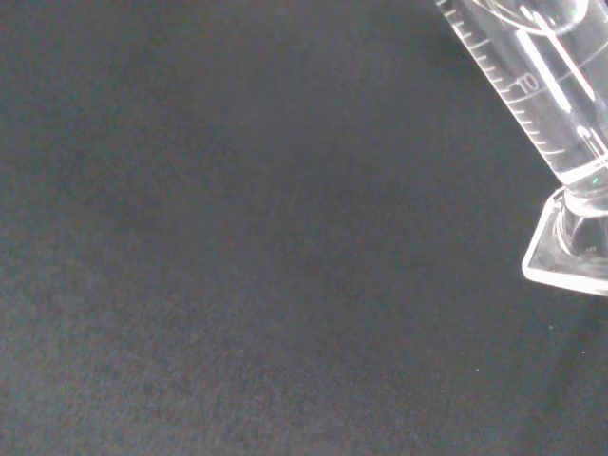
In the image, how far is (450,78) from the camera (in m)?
0.261

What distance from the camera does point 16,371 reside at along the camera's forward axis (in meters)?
0.242

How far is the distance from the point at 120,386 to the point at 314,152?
0.129 metres

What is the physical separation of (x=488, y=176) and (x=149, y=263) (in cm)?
15.3

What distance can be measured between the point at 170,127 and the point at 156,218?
0.040 metres

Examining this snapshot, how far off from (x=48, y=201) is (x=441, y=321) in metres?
0.176

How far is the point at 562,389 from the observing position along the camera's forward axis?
0.252 m

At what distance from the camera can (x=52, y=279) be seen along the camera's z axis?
0.246 m

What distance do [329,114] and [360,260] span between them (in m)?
0.066

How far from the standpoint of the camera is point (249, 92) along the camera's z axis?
0.256 m

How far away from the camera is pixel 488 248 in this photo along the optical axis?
255 mm

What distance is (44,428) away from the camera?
0.241 meters

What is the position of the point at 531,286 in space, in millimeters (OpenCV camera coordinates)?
(98, 25, 255)

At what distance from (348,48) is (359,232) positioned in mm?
82

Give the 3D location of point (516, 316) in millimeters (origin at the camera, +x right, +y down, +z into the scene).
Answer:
(91, 38, 254)

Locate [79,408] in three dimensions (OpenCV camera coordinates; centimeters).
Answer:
(-9.4, 7.5, 24.2)

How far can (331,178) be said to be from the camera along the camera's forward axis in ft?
0.837

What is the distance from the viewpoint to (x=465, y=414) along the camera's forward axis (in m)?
0.249
